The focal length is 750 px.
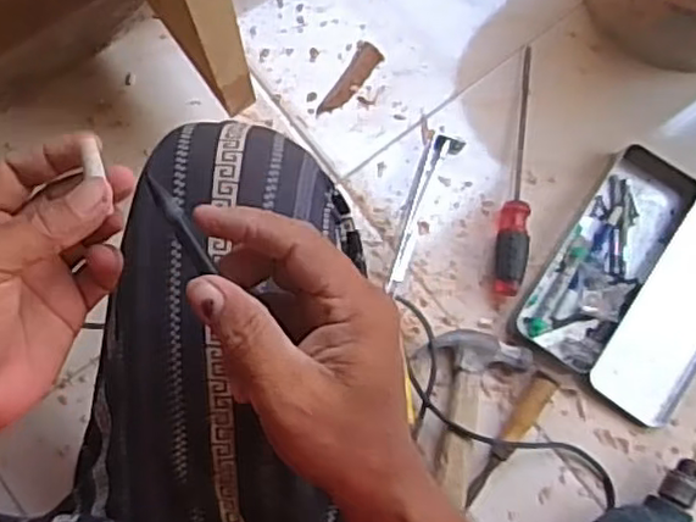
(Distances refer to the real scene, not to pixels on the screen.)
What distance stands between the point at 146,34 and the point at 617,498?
2.406ft

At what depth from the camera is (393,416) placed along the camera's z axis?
34.0 centimetres

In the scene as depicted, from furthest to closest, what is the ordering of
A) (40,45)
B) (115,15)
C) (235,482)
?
(115,15)
(40,45)
(235,482)

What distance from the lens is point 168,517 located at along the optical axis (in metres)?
0.426

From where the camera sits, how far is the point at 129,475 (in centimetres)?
44.6

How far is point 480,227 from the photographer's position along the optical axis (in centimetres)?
91.1

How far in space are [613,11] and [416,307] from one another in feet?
1.344

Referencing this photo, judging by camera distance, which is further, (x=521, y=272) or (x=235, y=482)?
(x=521, y=272)

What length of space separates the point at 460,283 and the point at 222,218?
1.901ft

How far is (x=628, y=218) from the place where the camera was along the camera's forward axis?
93.8 cm

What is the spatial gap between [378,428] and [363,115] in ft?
2.048

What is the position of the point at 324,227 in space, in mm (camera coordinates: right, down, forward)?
(-18, -21, 478)

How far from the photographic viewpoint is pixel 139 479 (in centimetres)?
44.0

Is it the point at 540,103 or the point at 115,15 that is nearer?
the point at 115,15

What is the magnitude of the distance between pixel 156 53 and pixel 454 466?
569 mm

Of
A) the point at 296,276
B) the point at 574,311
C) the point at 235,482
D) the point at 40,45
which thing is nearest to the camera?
the point at 296,276

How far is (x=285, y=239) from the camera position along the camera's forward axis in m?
0.334

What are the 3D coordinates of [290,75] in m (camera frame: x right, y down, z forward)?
(-0.073, -0.220, 0.898)

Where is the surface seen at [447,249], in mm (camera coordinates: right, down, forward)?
(104, -13, 900)

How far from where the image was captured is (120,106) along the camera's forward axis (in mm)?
853

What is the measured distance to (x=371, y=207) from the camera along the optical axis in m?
0.886

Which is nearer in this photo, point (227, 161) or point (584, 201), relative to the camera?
point (227, 161)

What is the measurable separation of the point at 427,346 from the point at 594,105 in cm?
34.3
